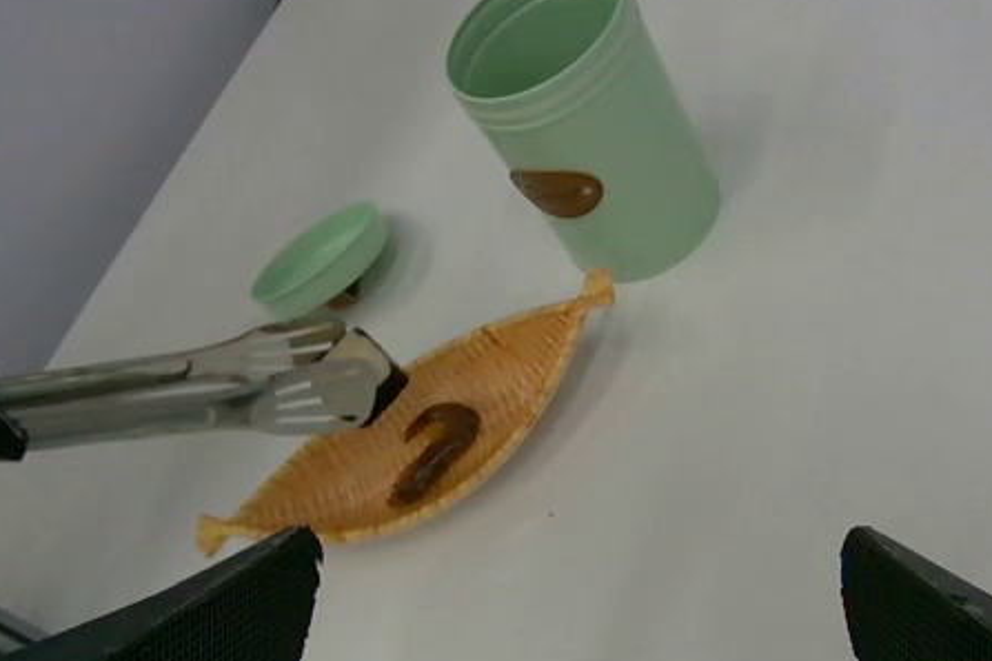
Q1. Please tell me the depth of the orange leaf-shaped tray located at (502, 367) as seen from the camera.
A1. Roughly 20.9 inches

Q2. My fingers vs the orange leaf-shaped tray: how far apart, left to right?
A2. 2.0 inches left

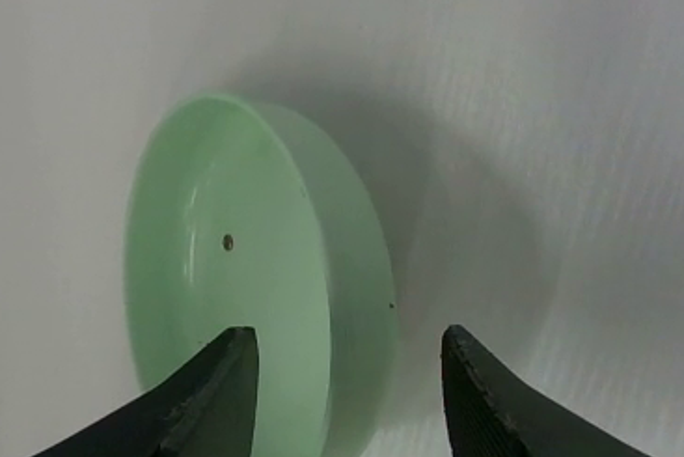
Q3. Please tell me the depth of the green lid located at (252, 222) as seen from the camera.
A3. Roughly 8.8 inches

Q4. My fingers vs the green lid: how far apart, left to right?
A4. 1.1 inches left

